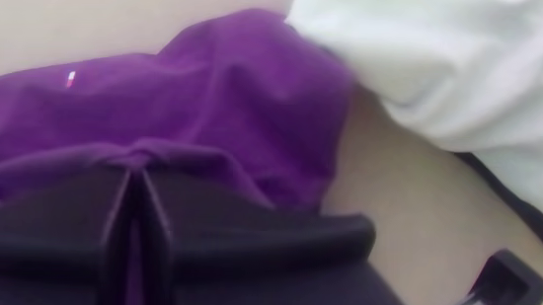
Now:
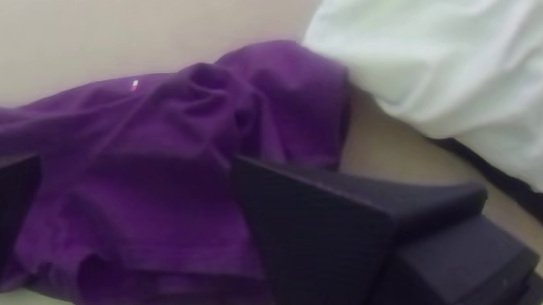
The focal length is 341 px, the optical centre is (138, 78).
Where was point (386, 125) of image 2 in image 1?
[389, 129]
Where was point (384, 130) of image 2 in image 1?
[386, 129]
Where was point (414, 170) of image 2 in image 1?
[416, 179]
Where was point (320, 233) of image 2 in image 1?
on the gripper
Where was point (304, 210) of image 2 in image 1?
on the gripper
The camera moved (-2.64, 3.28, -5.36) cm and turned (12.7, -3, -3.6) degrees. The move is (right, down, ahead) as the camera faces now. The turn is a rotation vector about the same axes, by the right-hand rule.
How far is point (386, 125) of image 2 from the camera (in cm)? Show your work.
Same point in image 1: (389, 129)
Lens distortion: too large to triangulate
Depth ≈ 18.8 cm
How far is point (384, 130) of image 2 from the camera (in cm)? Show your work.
Same point in image 1: (386, 129)
Lens distortion: too large to triangulate
Depth ≈ 18.7 cm
